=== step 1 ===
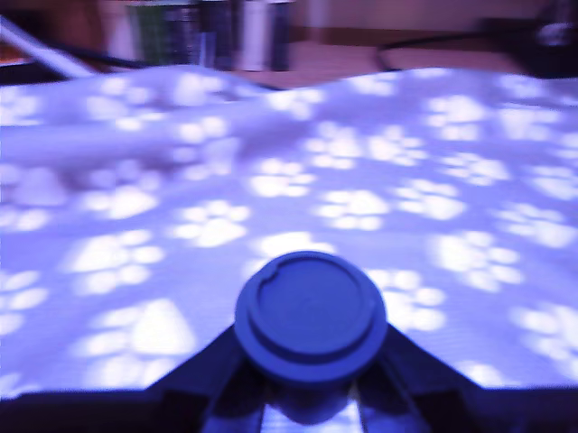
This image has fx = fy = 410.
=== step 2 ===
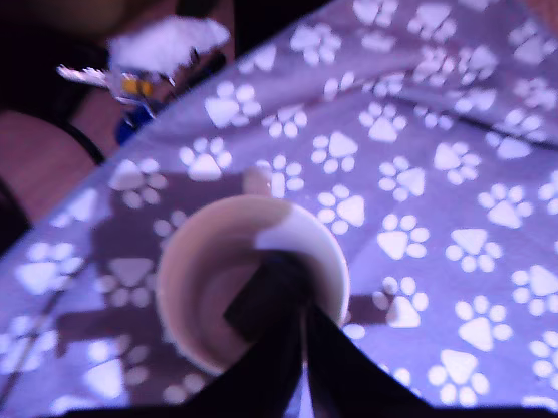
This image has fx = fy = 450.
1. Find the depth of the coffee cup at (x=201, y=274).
approx. 240 mm
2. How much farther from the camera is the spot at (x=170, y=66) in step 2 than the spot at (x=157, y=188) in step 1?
133 mm
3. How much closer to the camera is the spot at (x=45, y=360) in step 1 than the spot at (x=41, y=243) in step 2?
136 mm
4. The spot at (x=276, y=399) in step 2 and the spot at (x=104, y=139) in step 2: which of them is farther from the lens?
the spot at (x=104, y=139) in step 2
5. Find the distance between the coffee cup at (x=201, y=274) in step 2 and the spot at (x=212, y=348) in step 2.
approx. 41 mm
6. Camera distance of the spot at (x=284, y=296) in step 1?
approx. 97 mm
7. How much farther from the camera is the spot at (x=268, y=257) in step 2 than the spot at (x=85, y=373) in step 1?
130 mm
